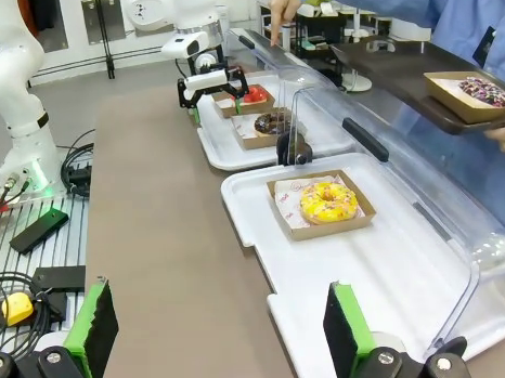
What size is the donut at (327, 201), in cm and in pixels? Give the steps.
True size ≈ 9.2 cm
Edges: (300, 203), (357, 203)
Size in pixels = 357 - 300 = 57 px
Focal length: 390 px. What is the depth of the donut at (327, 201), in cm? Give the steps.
Depth = focal length · true size / size in pixels = 390 · 9.2 / 57 = 62.9 cm
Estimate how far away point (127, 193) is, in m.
0.73
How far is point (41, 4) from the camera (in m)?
3.63
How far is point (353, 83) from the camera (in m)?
3.26
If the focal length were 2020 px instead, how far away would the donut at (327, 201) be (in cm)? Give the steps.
Depth = focal length · true size / size in pixels = 2020 · 9.2 / 57 = 326.0 cm
